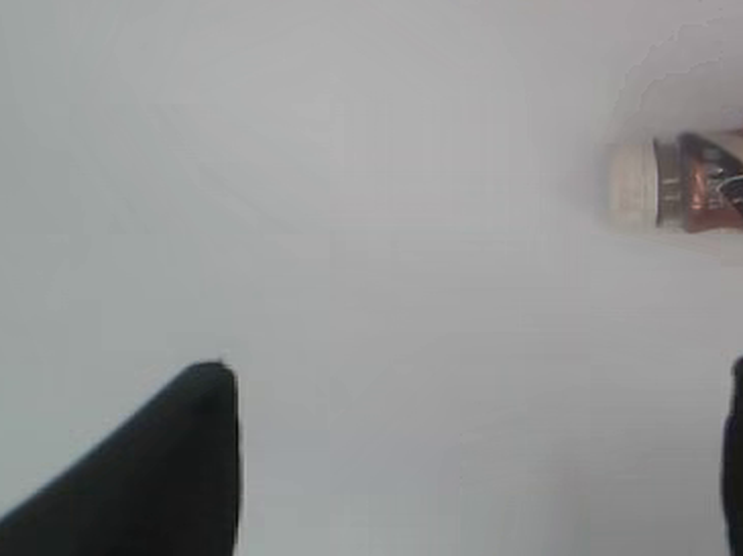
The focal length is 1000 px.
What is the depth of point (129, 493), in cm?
8.7
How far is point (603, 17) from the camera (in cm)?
40.0
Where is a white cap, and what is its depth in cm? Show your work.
Location: (634, 170)
Edge pixels: (635, 145), (635, 227)
Size in pixels = 227 - 145 = 82 px
Real size ≈ 3.0 cm
Distance = focal length × real size / size in pixels = 1000 × 3.0 / 82 = 36.6 cm
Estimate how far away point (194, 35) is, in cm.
40.7
